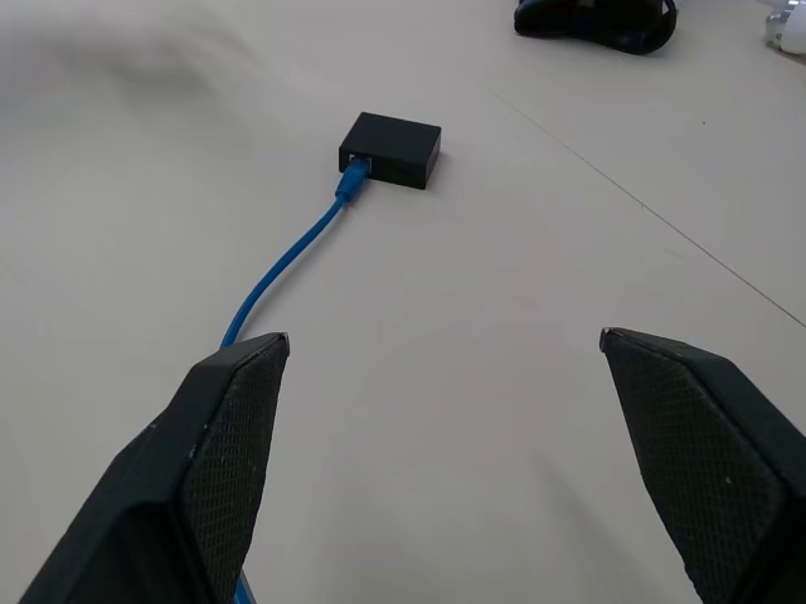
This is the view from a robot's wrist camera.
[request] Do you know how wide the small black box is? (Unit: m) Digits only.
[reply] 0.053
